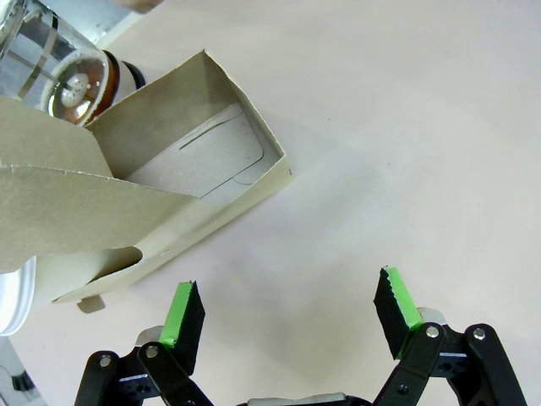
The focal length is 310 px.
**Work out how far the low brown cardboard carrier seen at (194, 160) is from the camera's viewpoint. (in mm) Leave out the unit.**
252

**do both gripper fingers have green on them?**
Yes, there's a green strip on each finger.

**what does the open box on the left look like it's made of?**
thin cardboard

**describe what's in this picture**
An open, empty cardboard box lies on a pale surface beside a clear container and a partly visible white item, with two black and green gripper fingers at the bottom.

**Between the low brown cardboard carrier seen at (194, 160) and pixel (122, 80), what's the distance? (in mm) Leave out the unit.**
90

